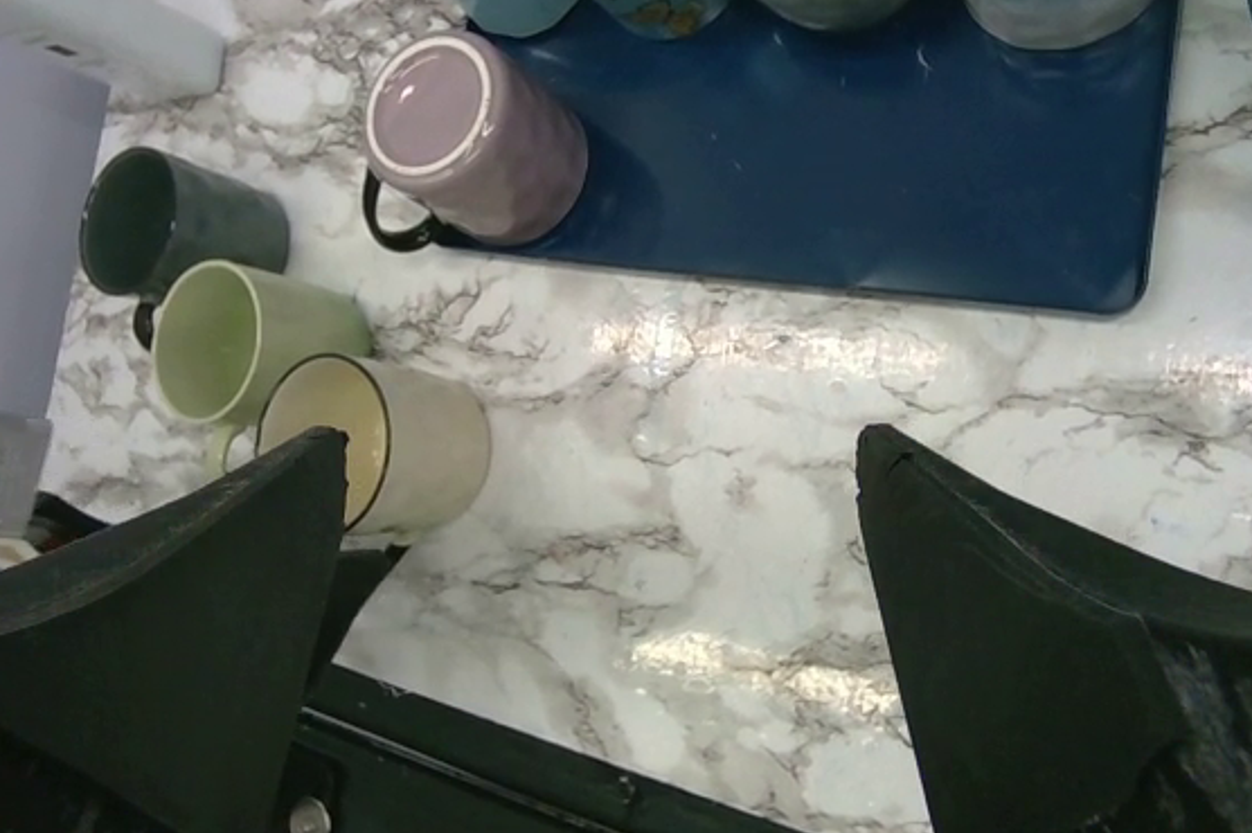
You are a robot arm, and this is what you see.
In the image, the green mug at (x=235, y=323) is, relative to the dark blue tray at (x=922, y=158), on the left.
Which way the green mug at (x=235, y=323) moves to reach the lilac mug at (x=471, y=138), left or right in the image: right.
Considering only the image's vertical axis, the way the dark blue tray at (x=922, y=158) lies from the green mug at (x=235, y=323) is up.
The vertical direction in the picture that takes the lilac mug at (x=471, y=138) to the green mug at (x=235, y=323) is down.
